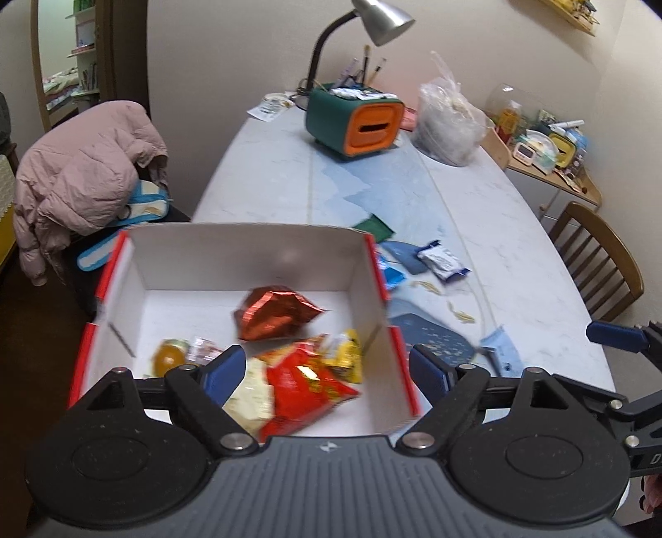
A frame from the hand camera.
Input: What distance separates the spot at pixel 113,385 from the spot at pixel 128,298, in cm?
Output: 25.8 cm.
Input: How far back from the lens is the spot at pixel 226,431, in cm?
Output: 6.2 cm.
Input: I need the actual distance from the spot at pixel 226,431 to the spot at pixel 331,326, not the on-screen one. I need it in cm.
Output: 31.4 cm.
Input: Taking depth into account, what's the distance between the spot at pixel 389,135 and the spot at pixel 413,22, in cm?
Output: 34.8 cm.
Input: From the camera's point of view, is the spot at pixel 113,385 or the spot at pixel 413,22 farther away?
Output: The spot at pixel 413,22.
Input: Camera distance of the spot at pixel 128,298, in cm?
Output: 28.6 cm.
